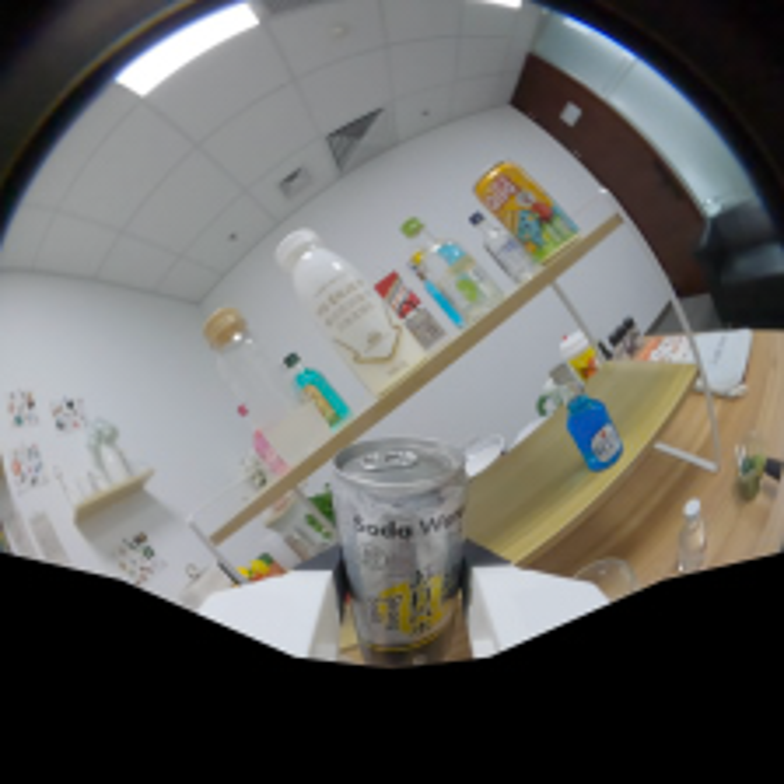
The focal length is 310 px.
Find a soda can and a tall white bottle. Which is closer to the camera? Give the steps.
Soda can: at (404, 603), depth ≈ 9.3 cm
Tall white bottle: at (348, 313), depth ≈ 20.8 cm
Depths: 9.3 < 20.8
Closer: soda can
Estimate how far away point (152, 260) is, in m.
1.279
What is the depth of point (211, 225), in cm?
147.9
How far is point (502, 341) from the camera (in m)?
1.970
